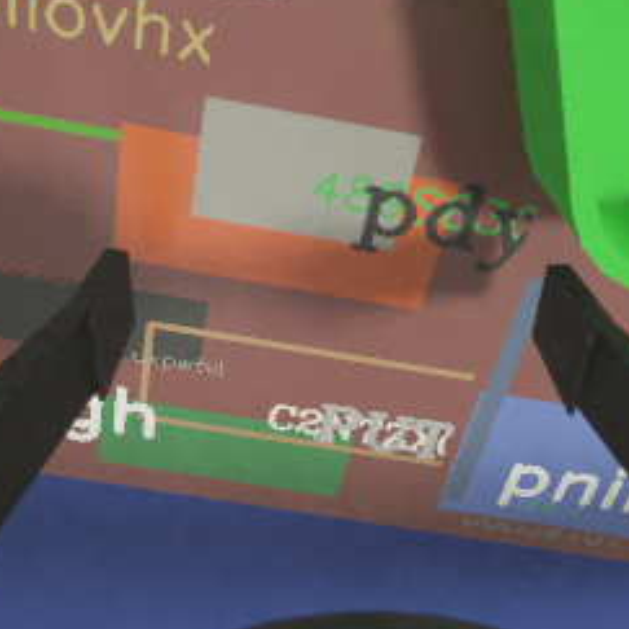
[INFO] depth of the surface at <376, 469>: 9.8 inches.
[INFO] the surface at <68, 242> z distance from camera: 7.7 inches.
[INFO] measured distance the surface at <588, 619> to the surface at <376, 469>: 4.8 inches.
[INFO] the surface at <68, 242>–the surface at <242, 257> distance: 2.0 inches.
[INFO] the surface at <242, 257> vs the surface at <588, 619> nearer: The surface at <242, 257>.
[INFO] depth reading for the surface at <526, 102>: 6.3 inches.
